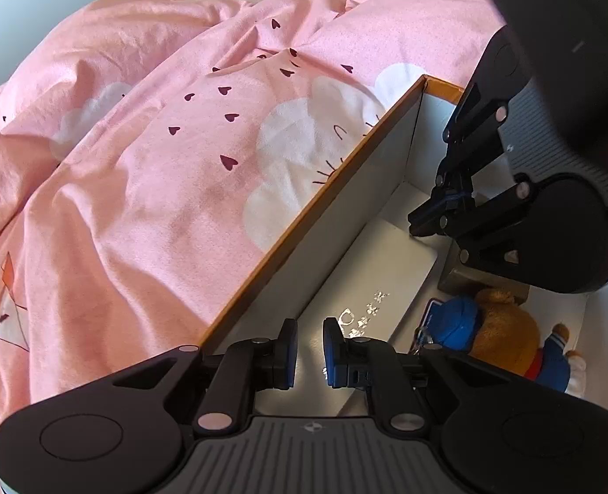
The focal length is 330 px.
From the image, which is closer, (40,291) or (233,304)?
(233,304)

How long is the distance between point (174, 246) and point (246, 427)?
173 millimetres

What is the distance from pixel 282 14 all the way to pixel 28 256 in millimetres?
357

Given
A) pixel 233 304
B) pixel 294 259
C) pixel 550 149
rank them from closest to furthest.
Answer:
pixel 550 149, pixel 233 304, pixel 294 259

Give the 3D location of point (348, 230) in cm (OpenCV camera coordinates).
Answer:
(2.5, -0.9, 19.1)

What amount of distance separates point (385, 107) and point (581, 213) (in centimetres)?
23.9

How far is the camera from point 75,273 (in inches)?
8.09

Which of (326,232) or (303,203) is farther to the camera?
(303,203)

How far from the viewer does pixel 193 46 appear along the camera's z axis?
0.312 meters

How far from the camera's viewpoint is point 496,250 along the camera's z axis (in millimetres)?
121

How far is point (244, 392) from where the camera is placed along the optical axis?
0.237ft

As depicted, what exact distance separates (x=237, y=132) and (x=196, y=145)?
34 mm

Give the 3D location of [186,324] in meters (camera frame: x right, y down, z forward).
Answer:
(-0.077, 0.050, 0.206)

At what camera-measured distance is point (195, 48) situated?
1.022 feet

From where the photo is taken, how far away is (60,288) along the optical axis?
195mm

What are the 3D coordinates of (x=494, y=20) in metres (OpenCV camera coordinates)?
(0.169, -0.208, 0.212)

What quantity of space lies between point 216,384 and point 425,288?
0.545 feet

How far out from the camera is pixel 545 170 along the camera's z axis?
0.086 m

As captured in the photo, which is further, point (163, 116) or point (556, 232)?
point (163, 116)

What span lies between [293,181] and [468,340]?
158 mm

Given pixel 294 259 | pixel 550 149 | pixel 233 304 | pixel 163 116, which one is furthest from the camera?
pixel 163 116

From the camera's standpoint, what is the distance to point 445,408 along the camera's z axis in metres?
0.070

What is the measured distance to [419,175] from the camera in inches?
9.29
